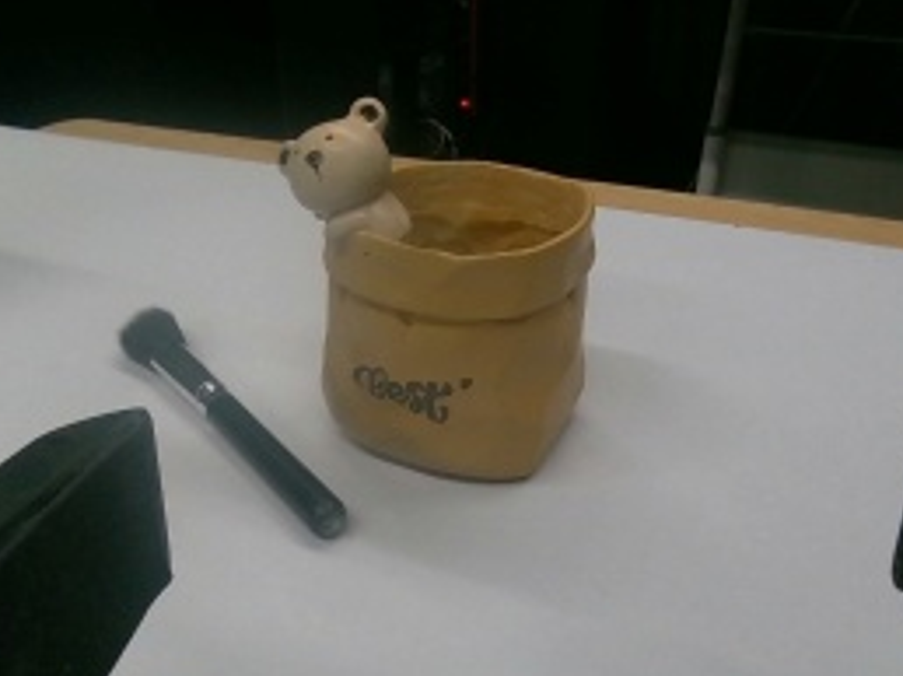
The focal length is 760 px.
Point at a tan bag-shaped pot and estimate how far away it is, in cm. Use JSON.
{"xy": [453, 362], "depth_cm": 20.8}
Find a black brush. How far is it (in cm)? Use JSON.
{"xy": [155, 348], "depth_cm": 28.6}
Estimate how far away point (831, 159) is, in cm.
150.3
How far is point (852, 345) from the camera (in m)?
0.30
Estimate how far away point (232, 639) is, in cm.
19.2
